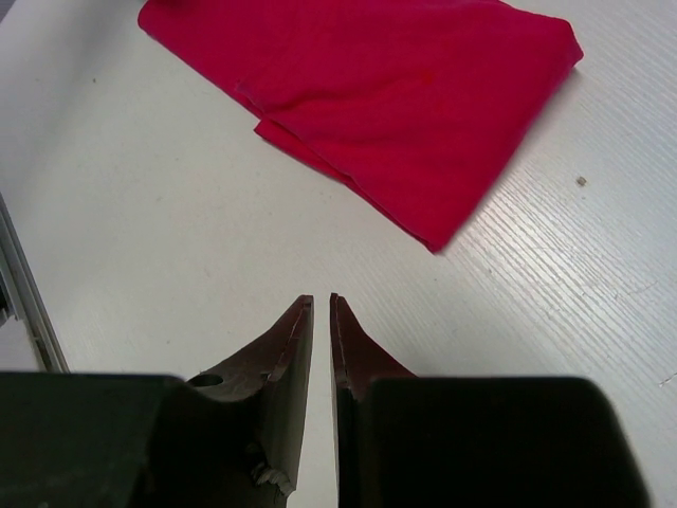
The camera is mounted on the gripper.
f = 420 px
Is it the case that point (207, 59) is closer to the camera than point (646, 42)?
No.
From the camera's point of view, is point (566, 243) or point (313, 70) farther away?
Point (313, 70).
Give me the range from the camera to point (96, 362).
43.2 cm.
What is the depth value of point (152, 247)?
41.8 cm.
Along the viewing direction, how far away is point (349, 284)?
32.6 cm.
